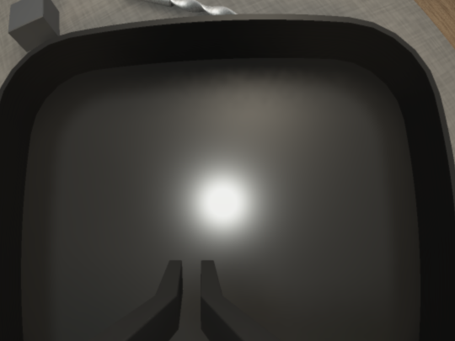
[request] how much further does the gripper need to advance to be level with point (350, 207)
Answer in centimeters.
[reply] about 5.3 centimeters
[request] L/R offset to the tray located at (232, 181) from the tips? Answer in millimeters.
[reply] right: 20 millimeters
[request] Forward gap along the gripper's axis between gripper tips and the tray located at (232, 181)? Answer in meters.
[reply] about 0.064 meters
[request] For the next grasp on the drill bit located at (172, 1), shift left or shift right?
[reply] left
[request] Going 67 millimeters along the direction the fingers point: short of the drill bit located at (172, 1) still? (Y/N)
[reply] Y
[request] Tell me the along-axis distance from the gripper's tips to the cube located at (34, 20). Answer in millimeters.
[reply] about 94 millimeters
